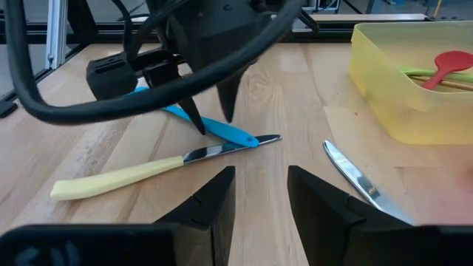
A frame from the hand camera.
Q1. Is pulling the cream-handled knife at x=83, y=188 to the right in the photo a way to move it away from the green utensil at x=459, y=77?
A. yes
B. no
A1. B

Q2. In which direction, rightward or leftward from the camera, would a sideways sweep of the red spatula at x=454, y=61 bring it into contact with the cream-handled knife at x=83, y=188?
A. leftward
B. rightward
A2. A

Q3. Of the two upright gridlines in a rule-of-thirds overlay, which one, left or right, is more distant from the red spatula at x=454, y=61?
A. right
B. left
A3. B

